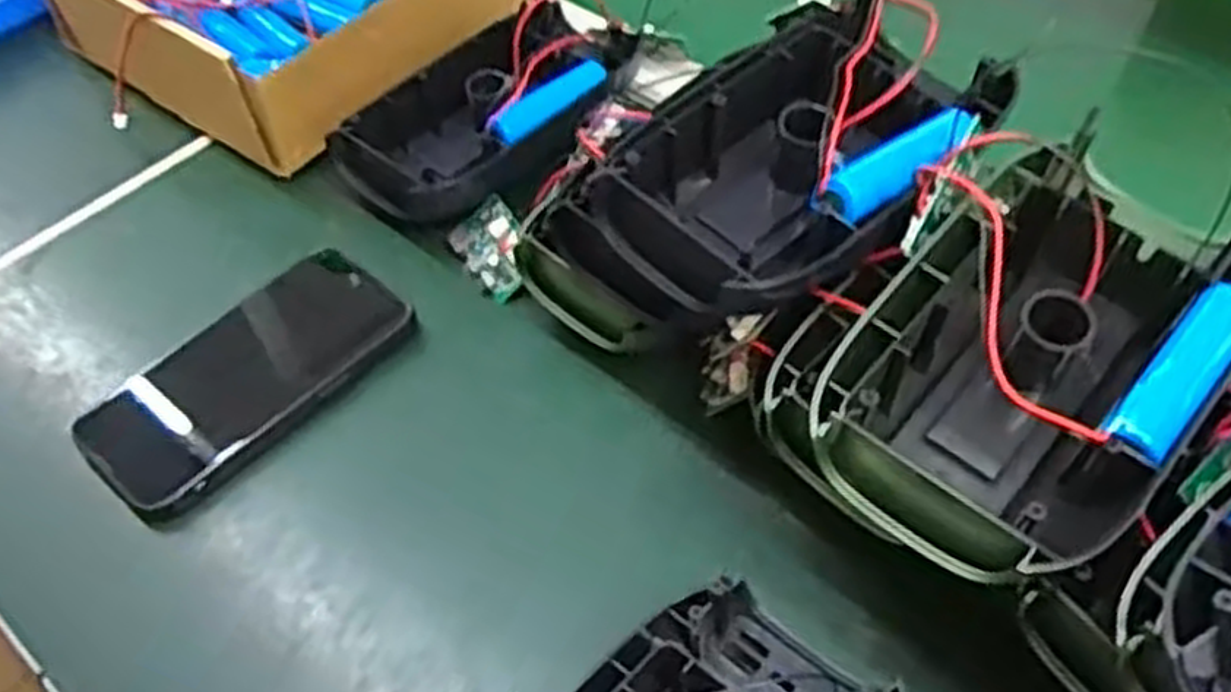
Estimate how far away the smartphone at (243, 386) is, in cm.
48.8
